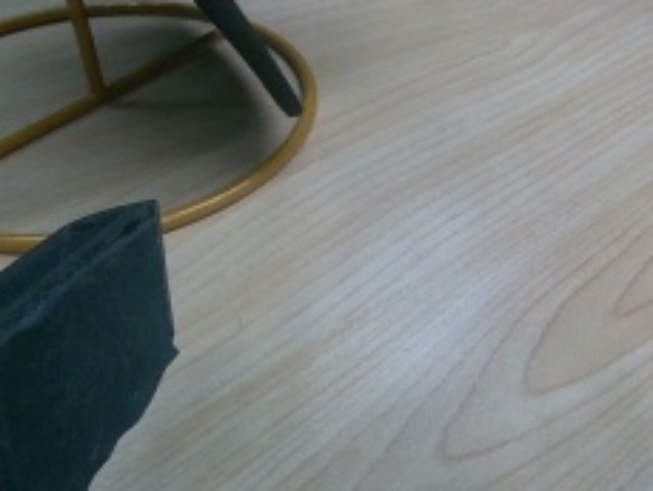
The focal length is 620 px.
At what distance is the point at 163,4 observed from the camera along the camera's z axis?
294 millimetres

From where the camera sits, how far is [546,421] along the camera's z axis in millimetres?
145

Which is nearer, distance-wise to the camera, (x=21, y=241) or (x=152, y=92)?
(x=21, y=241)

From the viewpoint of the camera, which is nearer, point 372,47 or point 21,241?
point 21,241

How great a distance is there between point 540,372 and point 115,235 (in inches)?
4.49

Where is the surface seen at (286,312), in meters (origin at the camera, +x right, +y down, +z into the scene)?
(-0.010, 0.018, 0.171)

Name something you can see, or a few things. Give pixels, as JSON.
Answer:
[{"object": "gold wire stand", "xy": [92, 98]}]

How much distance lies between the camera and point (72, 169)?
214 mm

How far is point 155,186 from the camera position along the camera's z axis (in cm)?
20.8

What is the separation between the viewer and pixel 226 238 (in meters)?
0.191

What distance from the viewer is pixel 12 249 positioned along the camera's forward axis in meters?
0.187

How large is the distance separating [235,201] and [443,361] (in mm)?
85

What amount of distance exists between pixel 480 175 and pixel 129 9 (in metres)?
0.188

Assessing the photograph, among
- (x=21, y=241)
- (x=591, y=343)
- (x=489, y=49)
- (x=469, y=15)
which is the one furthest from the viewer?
(x=469, y=15)

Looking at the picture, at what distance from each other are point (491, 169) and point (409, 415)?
10.1cm

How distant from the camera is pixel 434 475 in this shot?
0.138 metres

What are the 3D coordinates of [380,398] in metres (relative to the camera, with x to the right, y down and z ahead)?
(0.014, 0.037, 0.151)

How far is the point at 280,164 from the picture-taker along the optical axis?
21.2cm
